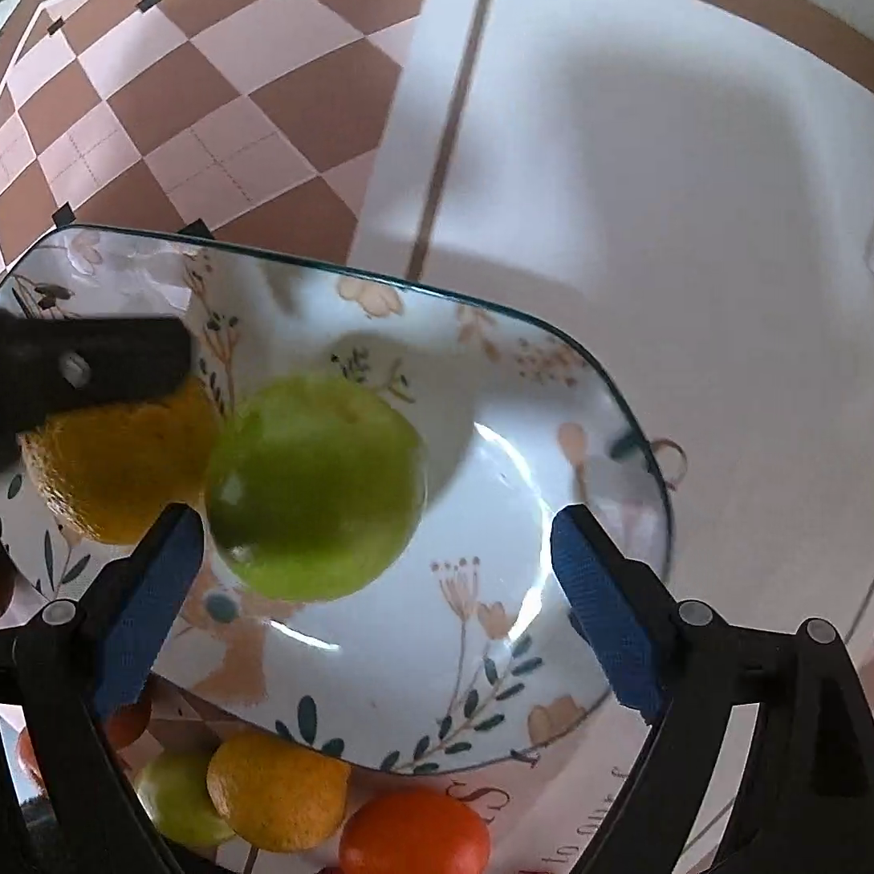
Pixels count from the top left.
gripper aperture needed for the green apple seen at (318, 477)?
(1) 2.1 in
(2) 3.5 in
(1)

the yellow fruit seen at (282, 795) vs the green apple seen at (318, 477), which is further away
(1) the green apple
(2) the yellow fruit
(2)

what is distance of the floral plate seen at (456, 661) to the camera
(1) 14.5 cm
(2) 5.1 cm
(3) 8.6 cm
(1)

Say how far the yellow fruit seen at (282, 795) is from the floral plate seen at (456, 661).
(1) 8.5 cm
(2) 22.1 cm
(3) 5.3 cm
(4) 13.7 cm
(1)

